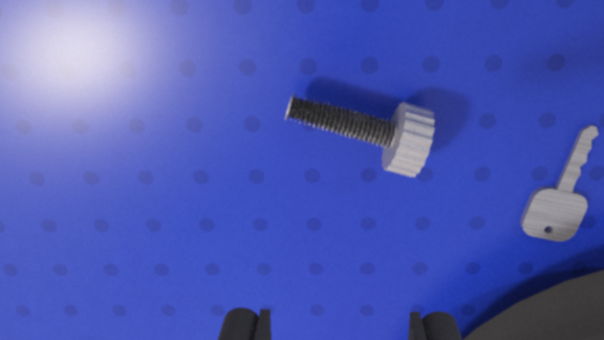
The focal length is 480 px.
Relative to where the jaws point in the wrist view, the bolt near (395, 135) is 0.7 centimeters up.
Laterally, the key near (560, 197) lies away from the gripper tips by 10.1 centimeters right.
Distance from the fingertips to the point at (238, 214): 13.4 centimeters.
